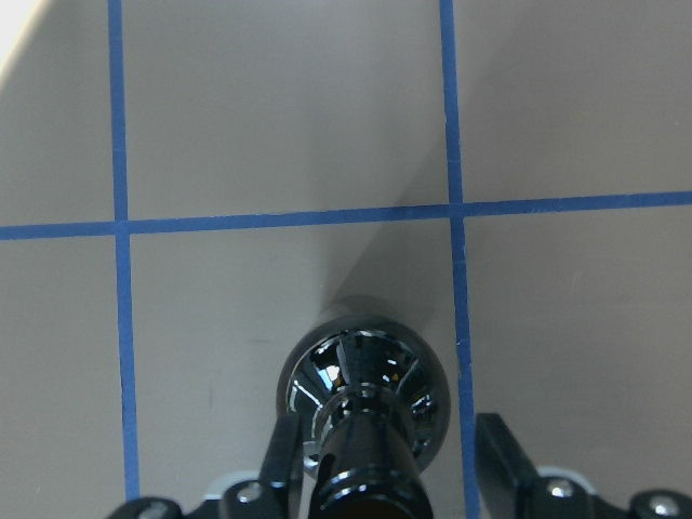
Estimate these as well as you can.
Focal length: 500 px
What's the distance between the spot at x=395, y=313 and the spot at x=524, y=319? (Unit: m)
0.092
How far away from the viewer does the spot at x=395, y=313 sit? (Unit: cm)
35.7
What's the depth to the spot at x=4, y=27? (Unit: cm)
36.2
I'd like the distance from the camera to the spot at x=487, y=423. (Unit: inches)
5.7
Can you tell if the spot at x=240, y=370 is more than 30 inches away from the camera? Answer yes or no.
No
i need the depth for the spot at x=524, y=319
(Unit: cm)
35.6
